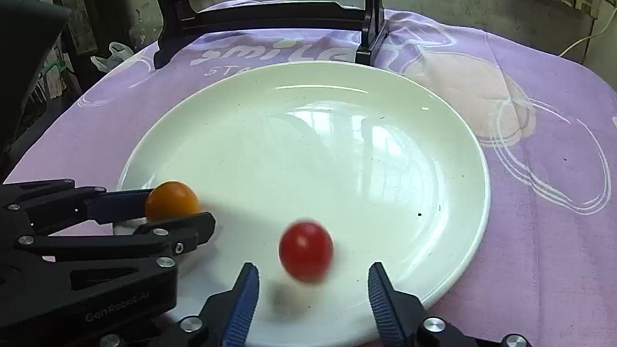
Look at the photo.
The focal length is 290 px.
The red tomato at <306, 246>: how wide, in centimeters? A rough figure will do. 3 cm
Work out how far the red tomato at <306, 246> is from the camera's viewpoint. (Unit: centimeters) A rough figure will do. 14 cm
